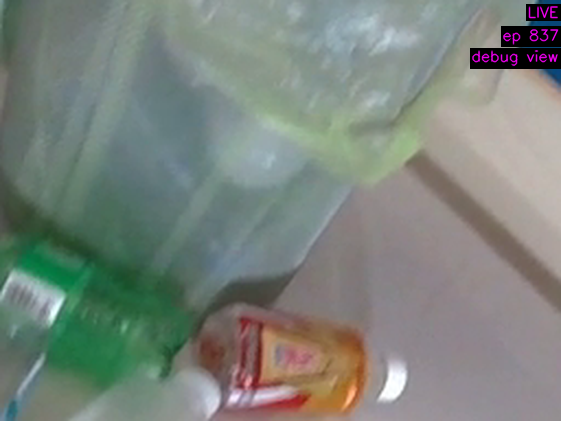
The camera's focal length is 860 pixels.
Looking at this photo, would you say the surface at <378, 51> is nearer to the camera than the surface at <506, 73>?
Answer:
Yes.
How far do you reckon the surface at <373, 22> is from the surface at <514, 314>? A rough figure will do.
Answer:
409 mm.
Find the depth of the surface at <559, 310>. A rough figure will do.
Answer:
779 mm.
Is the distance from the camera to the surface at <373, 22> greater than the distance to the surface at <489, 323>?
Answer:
No.
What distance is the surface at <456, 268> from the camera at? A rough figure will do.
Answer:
741 mm.
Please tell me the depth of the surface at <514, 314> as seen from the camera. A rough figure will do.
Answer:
723 mm.
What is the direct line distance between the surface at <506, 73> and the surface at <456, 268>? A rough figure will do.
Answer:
214 mm.
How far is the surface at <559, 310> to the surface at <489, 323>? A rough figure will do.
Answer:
116 mm.
